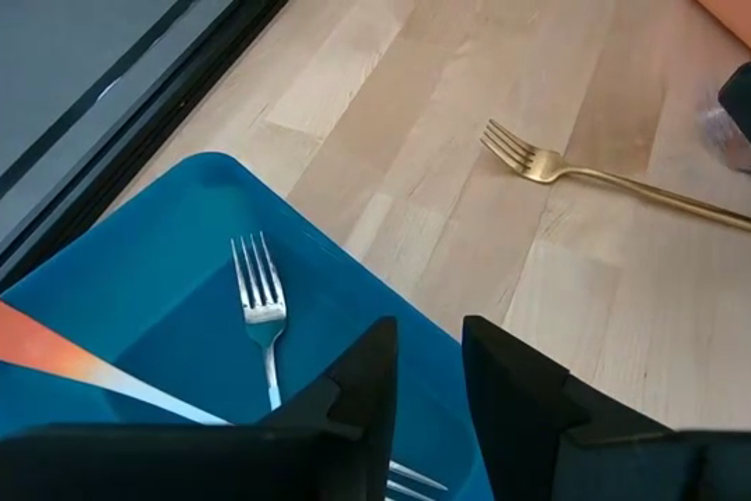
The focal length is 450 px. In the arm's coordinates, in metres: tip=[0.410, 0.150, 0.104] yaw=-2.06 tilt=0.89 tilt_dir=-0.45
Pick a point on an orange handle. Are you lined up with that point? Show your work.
Orange handle: at (7, 334)
Spot straight below the gripper: (423, 422)
Error right in the picture ≈ -0.155 m
Error up in the picture ≈ 0.022 m
Picture right, in the arm's axes = (cos(yaw), sin(yaw)) = (cos(-2.06), sin(-2.06)) = (-0.470, -0.883)
Picture up, in the arm's axes = (-sin(yaw), cos(yaw)) = (0.883, -0.470)
Move = error right × picture right + error up × picture up = -0.155 × (-0.470, -0.883) + 0.022 × (0.883, -0.470) = (0.092, 0.127) m
Target = tip + move = (0.410, 0.150) + (0.092, 0.127) = (0.502, 0.277) m
Distance to move = √(0.092² + 0.127²) = 0.157 m
Lined up (within 0.02 m)? 0.157 ≥ 0.02, so no
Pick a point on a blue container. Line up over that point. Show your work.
Blue container: at (148, 320)
Spot straight below the gripper: (423, 422)
Error right in the picture ≈ -0.140 m
Error up in the picture ≈ 0.051 m
Picture right, in the arm's axes = (cos(yaw), sin(yaw)) = (cos(-2.06), sin(-2.06)) = (-0.470, -0.883)
Picture up, in the arm's axes = (-sin(yaw), cos(yaw)) = (0.883, -0.470)
Move = error right × picture right + error up × picture up = -0.140 × (-0.470, -0.883) + 0.051 × (0.883, -0.470) = (0.111, 0.100) m
Target = tip + move = (0.410, 0.150) + (0.111, 0.100) = (0.521, 0.250) m
Distance to move = √(0.111² + 0.100²) = 0.149 m
Already lined up (within 0.02 m)? 0.149 ≥ 0.02, so no
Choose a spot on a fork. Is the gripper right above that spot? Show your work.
Fork: at (260, 298)
Spot straight below the gripper: (423, 422)
Error right in the picture ≈ -0.081 m
Error up in the picture ≈ 0.061 m
Picture right, in the arm's axes = (cos(yaw), sin(yaw)) = (cos(-2.06), sin(-2.06)) = (-0.470, -0.883)
Picture up, in the arm's axes = (-sin(yaw), cos(yaw)) = (0.883, -0.470)
Move = error right × picture right + error up × picture up = -0.081 × (-0.470, -0.883) + 0.061 × (0.883, -0.470) = (0.092, 0.043) m
Target = tip + move = (0.410, 0.150) + (0.092, 0.043) = (0.502, 0.193) m
Distance to move = √(0.092² + 0.043²) = 0.102 m
Lined up (within 0.02 m)? 0.102 ≥ 0.02, so no
